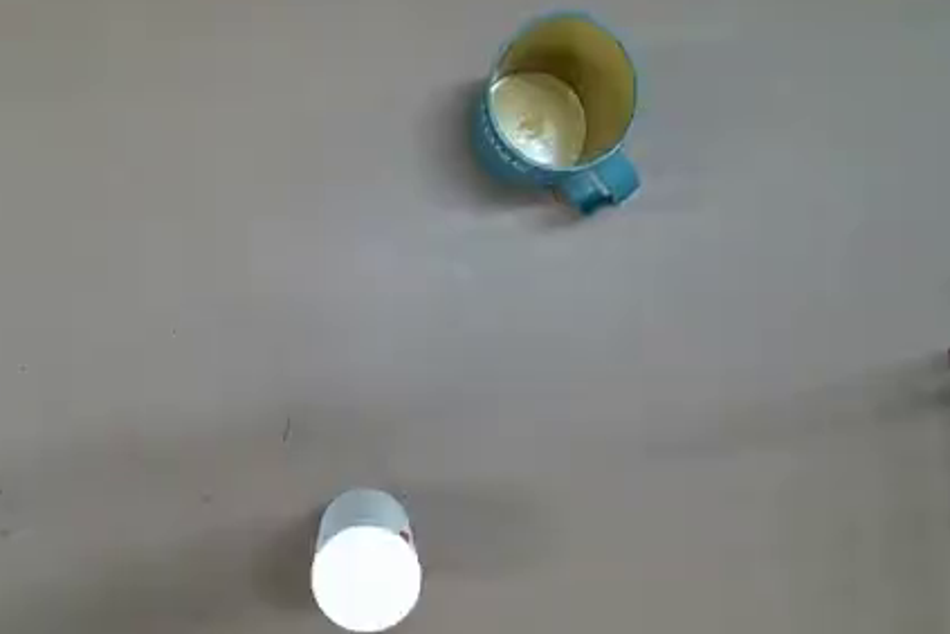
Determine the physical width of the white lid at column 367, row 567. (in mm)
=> About 55 mm across.
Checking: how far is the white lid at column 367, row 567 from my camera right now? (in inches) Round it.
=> I'd say 17 in.
